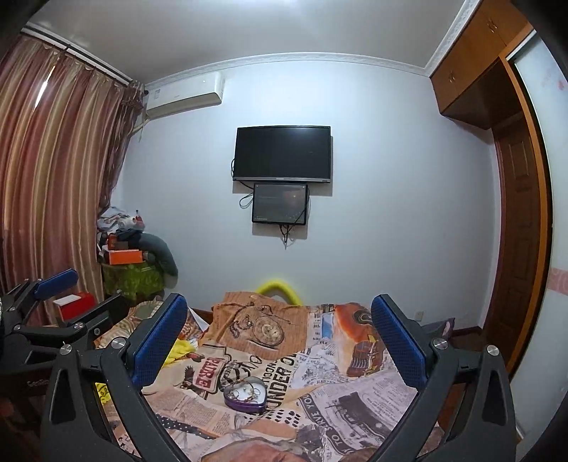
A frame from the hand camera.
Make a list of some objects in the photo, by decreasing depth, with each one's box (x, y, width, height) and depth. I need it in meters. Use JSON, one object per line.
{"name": "yellow curved tube", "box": [255, 279, 47, 26], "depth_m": 1.609}
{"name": "small black monitor", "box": [252, 183, 56, 42], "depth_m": 1.560}
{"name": "white air conditioner", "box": [147, 72, 77, 47], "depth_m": 1.543}
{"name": "black wall-mounted television", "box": [233, 126, 99, 56], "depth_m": 1.513}
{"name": "green storage bin", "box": [102, 261, 62, 43], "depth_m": 1.457}
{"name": "orange box", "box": [108, 249, 35, 16], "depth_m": 1.350}
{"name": "purple heart-shaped box", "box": [223, 377, 44, 36], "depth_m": 0.396}

